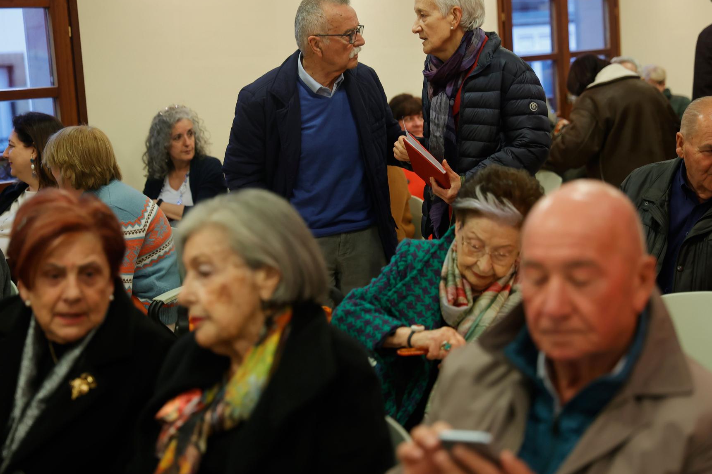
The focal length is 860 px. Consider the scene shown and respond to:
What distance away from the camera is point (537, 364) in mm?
1419

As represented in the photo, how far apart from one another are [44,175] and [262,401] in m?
2.85

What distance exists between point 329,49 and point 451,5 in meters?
0.51

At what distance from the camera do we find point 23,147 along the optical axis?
4.19 m

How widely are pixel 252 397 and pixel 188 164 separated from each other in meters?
4.05

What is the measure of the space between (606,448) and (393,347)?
3.43ft

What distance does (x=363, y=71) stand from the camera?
3.64m

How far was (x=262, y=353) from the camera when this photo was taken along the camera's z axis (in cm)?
165

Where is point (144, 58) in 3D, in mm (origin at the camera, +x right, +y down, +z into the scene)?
(-1372, -1163, 5537)

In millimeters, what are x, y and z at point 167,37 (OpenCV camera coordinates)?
(-1243, -1314, 5621)

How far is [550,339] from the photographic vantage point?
4.27ft

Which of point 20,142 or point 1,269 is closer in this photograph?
point 1,269

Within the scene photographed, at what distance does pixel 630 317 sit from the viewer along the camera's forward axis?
1.30 meters

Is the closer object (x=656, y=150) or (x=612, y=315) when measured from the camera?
(x=612, y=315)

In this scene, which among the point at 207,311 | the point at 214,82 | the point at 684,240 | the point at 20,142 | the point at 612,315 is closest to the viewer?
the point at 612,315

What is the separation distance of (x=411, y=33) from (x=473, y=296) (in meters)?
4.98

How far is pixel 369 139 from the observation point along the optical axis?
3491mm

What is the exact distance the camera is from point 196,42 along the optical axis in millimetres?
5750

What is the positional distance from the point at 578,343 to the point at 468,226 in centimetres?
105

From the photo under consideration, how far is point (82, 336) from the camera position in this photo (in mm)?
1932

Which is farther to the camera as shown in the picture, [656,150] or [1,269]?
[656,150]

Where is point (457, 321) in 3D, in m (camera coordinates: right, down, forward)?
(0.28, 0.23, 2.33)

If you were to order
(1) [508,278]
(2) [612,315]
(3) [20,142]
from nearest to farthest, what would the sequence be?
(2) [612,315]
(1) [508,278]
(3) [20,142]
